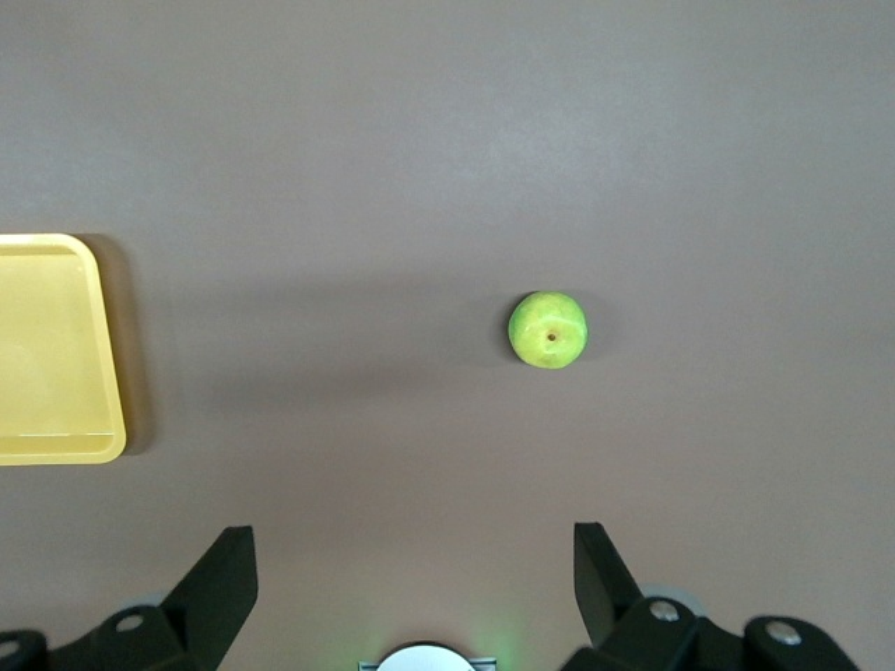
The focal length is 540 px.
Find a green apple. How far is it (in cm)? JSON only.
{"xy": [548, 325], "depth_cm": 54.8}
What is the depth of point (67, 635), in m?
0.718
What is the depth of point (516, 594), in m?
0.701
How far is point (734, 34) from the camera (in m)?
0.539
